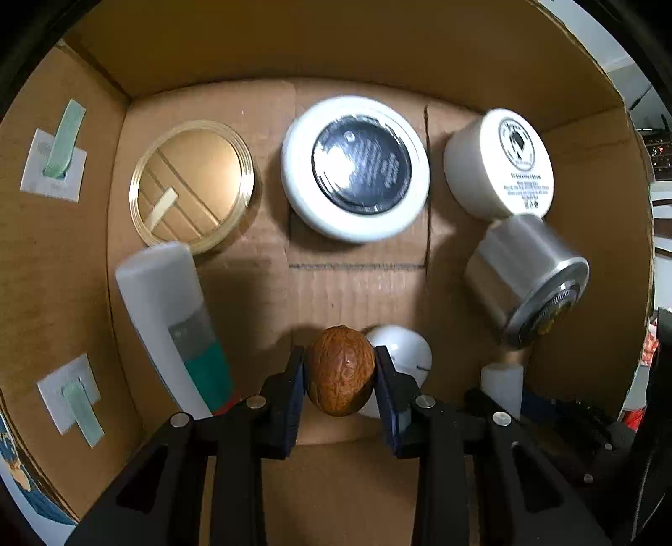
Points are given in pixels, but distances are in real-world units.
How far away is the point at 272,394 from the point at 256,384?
68mm

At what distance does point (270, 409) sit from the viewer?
0.075 metres

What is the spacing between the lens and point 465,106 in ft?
0.453

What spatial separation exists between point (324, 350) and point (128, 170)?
161 mm

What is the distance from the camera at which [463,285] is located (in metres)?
0.160

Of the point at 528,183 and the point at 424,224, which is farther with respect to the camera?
the point at 424,224

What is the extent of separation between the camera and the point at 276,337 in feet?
0.467

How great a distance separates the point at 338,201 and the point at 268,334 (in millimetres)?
82

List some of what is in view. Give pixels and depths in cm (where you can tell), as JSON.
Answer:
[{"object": "gold lid", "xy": [191, 191], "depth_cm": 10.9}, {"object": "black lid", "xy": [356, 167]}, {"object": "white tube", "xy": [176, 318]}, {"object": "brown walnut", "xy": [340, 370], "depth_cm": 9.9}]

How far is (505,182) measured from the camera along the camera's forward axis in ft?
0.356

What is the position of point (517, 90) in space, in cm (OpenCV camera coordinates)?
(11.1, -11.9, 10.3)

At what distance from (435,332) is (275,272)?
10.7 cm

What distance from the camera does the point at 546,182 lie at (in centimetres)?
11.1

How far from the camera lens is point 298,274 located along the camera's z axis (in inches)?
5.59

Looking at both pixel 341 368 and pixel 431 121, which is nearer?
pixel 341 368

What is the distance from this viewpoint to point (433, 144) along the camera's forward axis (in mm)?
143

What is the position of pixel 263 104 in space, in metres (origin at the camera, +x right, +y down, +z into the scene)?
(-0.045, -0.101, 0.124)
